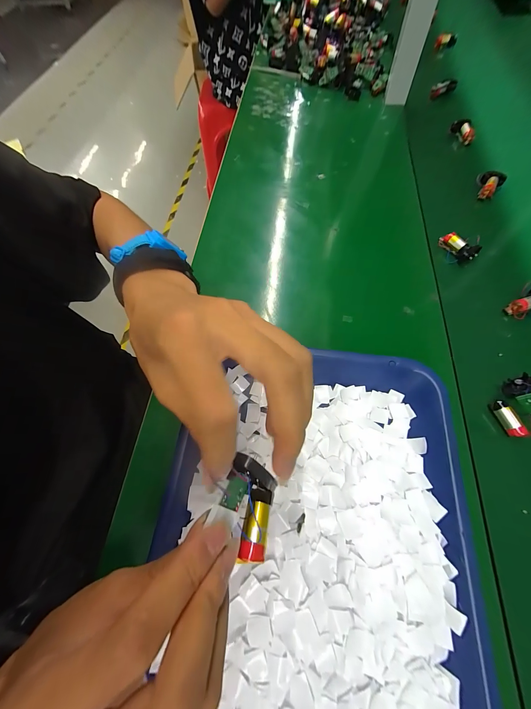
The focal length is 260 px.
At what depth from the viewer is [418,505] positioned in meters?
0.23

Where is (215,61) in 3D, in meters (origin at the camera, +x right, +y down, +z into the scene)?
(-0.180, -1.061, 0.940)

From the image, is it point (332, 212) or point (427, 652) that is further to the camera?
point (332, 212)

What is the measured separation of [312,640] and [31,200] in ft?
1.31

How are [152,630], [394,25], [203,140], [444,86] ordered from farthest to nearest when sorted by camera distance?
[203,140] → [394,25] → [444,86] → [152,630]

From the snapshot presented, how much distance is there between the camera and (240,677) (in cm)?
18.3

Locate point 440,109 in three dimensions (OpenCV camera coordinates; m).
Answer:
(0.388, -0.542, 0.575)

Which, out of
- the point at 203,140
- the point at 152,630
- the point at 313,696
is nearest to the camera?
the point at 152,630

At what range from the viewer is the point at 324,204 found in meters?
0.67

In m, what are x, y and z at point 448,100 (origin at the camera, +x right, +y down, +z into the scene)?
(0.397, -0.552, 0.564)

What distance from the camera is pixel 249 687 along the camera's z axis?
0.598ft

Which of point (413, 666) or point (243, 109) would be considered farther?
point (243, 109)

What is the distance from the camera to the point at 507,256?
73.0 centimetres

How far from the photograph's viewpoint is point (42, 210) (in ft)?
0.72

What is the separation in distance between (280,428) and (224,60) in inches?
53.98

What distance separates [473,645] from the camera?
18.1cm

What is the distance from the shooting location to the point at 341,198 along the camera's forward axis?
0.65m

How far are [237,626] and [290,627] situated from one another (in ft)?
0.13

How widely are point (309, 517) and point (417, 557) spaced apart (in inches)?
3.46

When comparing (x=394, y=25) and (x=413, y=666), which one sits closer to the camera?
(x=413, y=666)

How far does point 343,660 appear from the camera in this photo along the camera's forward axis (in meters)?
0.18

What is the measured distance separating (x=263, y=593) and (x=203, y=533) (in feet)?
0.41

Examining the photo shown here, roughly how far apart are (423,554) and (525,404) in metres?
0.17
